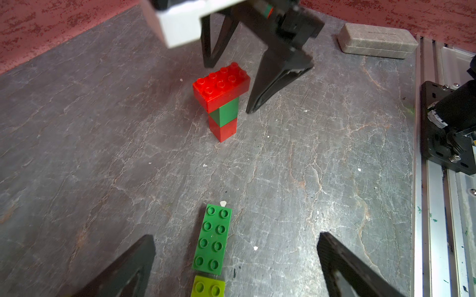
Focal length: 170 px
**In top-left-origin pixel coordinates, is the y of the dark green square brick at x=226, y=110 minus the y of the lime brick at x=208, y=286 negative or positive?**
negative

**Suppose a radar at the camera lens pinged once. Would the echo off the lime brick at x=208, y=286 arrive after the echo off the red square brick at x=223, y=130?**
no

